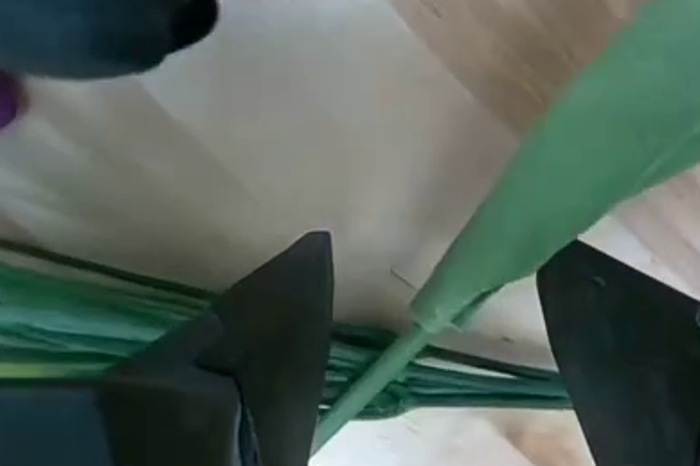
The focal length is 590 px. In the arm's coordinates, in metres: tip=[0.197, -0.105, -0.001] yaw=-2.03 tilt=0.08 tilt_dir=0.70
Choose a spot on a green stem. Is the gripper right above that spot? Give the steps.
Green stem: at (421, 315)
Where the gripper would land: (434, 232)
Gap right in the picture: about -0.002 m
Gap up in the picture: about -0.014 m
Picture right, in the arm's axes = (cos(yaw), sin(yaw)) = (cos(-2.03), sin(-2.03)) = (-0.443, -0.896)
Picture up, in the arm's axes = (-sin(yaw), cos(yaw)) = (0.896, -0.443)
Move = gap right * picture right + gap up * picture up = -0.002 * (-0.443, -0.896) + (-0.014) * (0.896, -0.443) = (-0.012, 0.008) m
Goal = tip + move = (0.197, -0.105) + (-0.012, 0.008) = (0.185, -0.097) m
Distance to move = sqrt((-0.012)^2 + 0.008^2) = 0.014 m
Lined up (within 0.02 m)? 0.014 < 0.02, so yes
